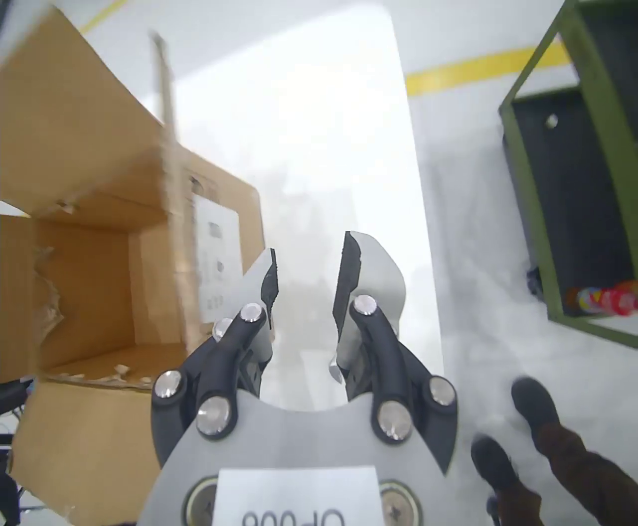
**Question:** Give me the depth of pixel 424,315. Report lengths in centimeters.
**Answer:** 29.4 cm

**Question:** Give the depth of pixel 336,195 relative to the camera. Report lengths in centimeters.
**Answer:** 33.9 cm

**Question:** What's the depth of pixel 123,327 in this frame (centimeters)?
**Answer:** 42.5 cm

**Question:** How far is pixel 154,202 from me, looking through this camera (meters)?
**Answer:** 0.346 m

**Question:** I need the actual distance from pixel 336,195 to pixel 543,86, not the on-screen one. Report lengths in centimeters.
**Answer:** 107.6 cm

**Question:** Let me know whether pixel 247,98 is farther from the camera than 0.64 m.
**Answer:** no

